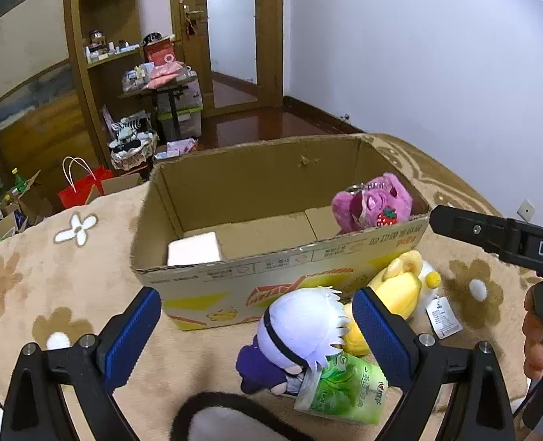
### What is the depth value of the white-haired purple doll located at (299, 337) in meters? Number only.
0.142

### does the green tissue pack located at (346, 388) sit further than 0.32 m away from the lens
no

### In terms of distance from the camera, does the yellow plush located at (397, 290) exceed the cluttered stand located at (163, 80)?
no

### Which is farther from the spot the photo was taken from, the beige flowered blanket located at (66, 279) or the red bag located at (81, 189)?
red bag

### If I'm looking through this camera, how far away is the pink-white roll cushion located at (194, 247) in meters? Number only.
0.217

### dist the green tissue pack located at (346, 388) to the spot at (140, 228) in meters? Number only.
0.195

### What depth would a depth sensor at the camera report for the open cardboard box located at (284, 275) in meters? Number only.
0.170

